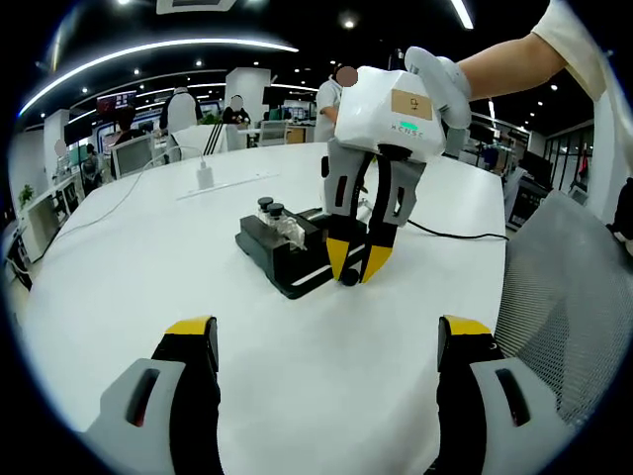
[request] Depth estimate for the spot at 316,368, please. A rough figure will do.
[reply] 5 inches
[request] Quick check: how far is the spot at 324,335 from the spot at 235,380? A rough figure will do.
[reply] 3 inches
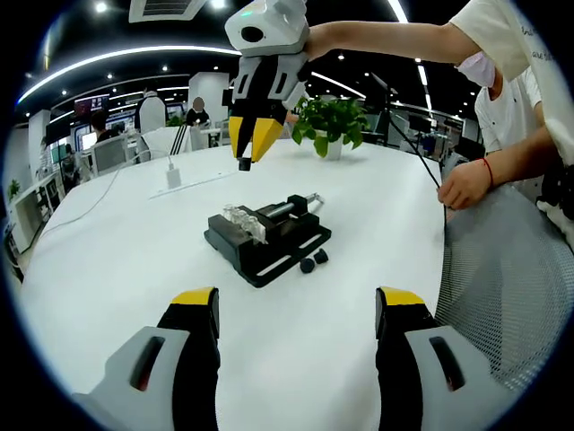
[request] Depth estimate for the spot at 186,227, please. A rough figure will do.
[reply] 11 inches
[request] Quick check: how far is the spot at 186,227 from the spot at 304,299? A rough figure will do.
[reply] 9 inches
